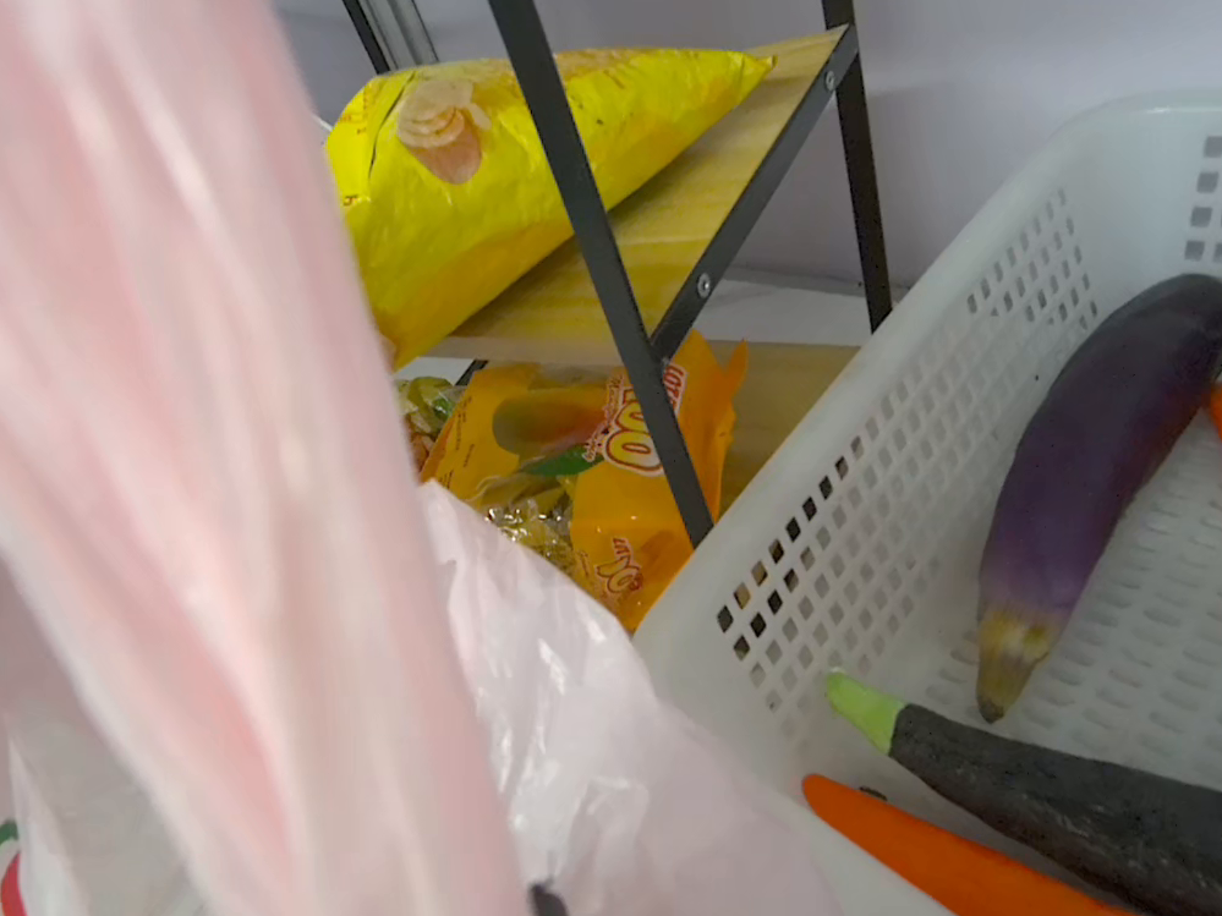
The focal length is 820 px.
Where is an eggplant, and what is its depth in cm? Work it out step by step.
Position in the image: (1132, 387)
Edges: (979, 634), (1201, 276)
Span in pixels = √((1201 − 979)² + (634 − 276)²) = 421 px
Real span ≈ 17.5 cm
Distance = focal length × real span ÷ span in pixels = 820 × 17.5 ÷ 421 = 34.1 cm
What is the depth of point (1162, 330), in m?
0.33
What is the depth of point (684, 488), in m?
0.30
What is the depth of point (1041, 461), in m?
0.33
